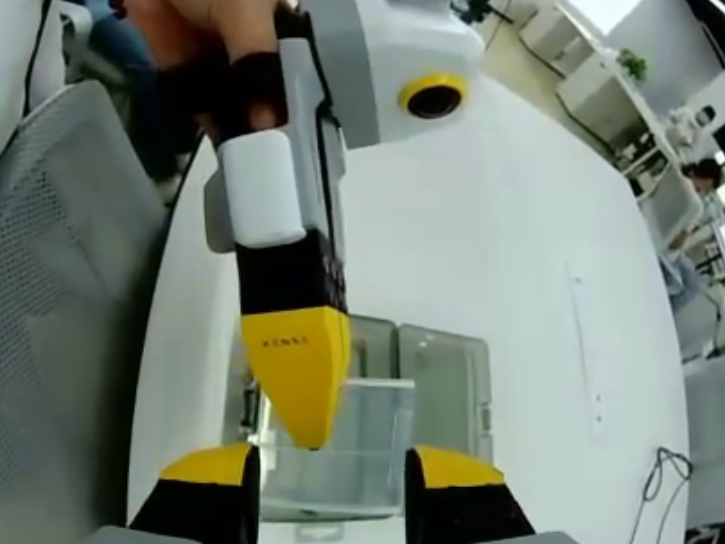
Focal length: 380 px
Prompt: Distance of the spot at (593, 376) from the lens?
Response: 19.5 inches

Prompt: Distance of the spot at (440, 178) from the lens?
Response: 19.4 inches

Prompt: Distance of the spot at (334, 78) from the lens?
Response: 4.8 inches

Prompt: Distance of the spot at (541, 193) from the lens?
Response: 24.4 inches

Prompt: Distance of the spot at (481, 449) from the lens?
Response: 12.7 inches

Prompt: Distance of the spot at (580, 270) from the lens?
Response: 23.2 inches

